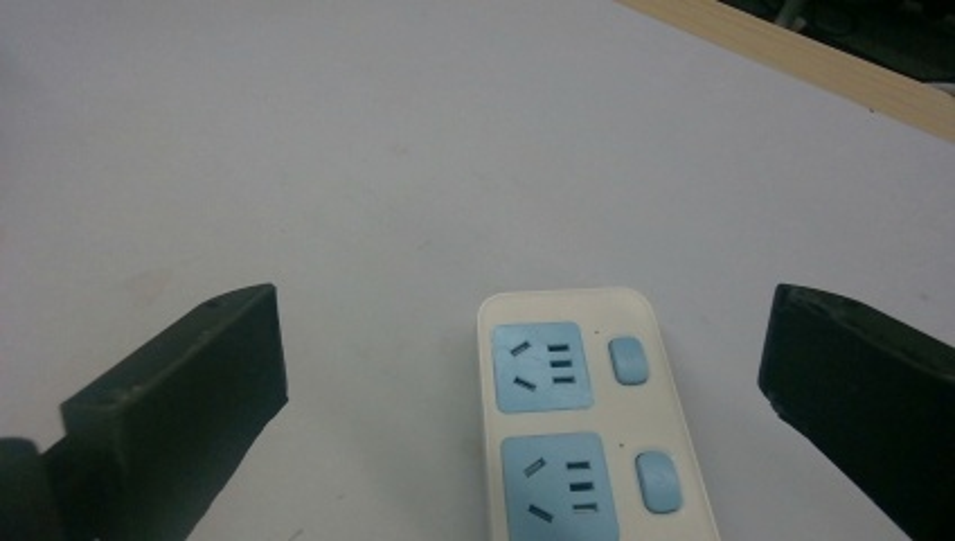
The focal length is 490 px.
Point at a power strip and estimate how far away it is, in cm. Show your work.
Location: (595, 479)
Endpoints: (485, 423), (681, 413)
Size in the image = √((681 - 485)² + (423 - 413)²) = 196 px
Physical size ≈ 6.9 cm
Depth = focal length × physical size / size in the image = 490 × 6.9 / 196 = 17.2 cm
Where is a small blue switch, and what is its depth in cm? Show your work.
Location: (631, 370)
Endpoints: (623, 339), (635, 384)
Size in the image = √((635 - 623)² + (384 - 339)²) = 47 px
Physical size ≈ 1.7 cm
Depth = focal length × physical size / size in the image = 490 × 1.7 / 47 = 17.7 cm
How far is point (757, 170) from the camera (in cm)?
28.0
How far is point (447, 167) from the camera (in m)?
0.276
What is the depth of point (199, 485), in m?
0.068
